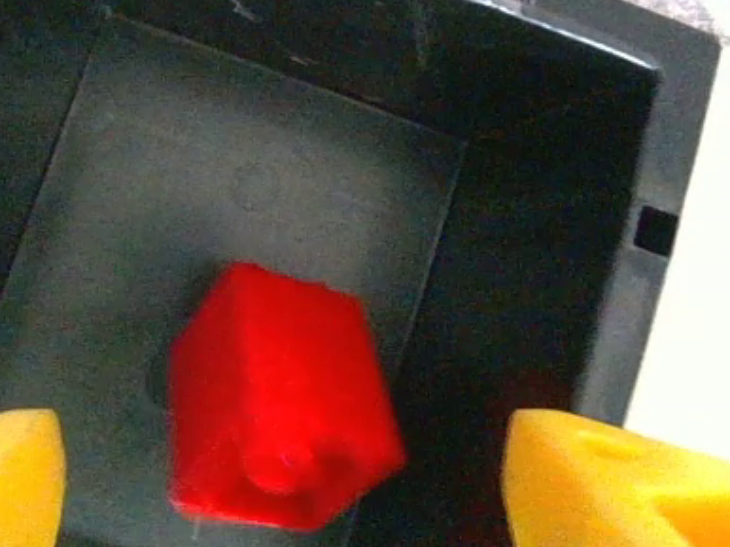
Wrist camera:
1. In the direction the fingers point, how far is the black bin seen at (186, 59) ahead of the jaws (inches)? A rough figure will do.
I'd say 4 inches.
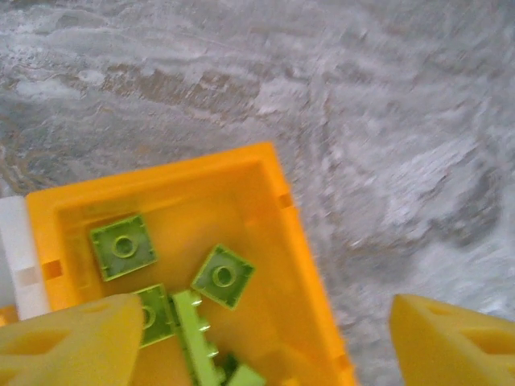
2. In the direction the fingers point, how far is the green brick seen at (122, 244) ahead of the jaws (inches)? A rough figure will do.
I'd say 4 inches.
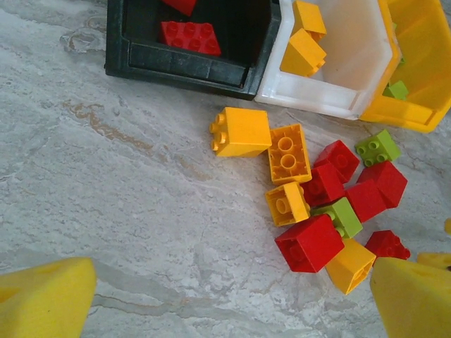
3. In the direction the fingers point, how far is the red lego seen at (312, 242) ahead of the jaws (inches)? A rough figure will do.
I'd say 4 inches.
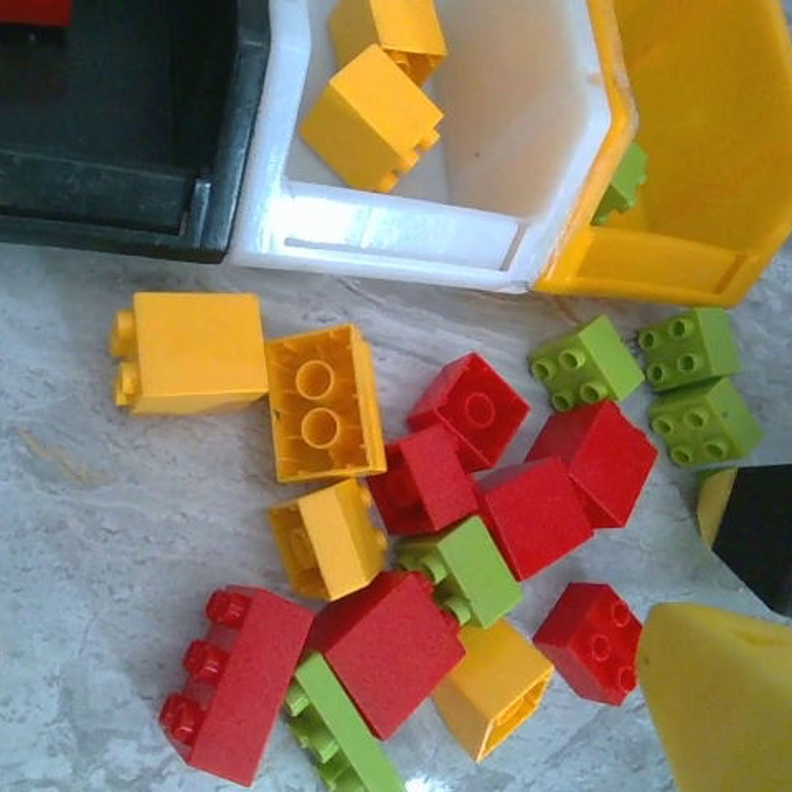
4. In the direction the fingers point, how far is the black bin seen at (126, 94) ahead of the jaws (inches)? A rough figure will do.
I'd say 7 inches.
